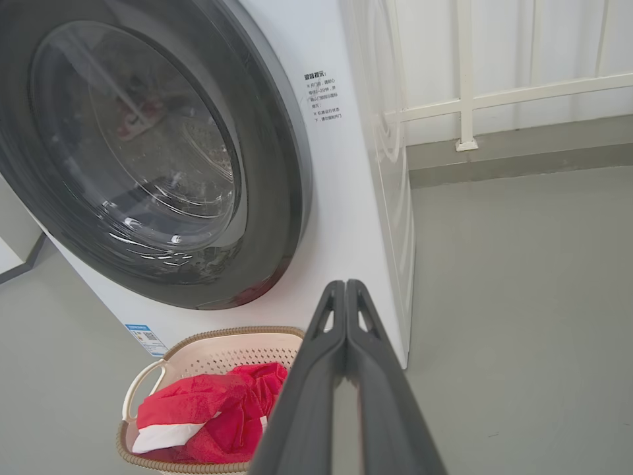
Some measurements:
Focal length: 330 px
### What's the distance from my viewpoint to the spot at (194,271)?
45.9 cm.

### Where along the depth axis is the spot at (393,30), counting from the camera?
85.8 cm.

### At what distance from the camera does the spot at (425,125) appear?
98.4 cm.

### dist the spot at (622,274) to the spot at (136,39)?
81.0 cm.

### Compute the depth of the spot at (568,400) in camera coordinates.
39.4 cm.

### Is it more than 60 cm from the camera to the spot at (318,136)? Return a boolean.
False

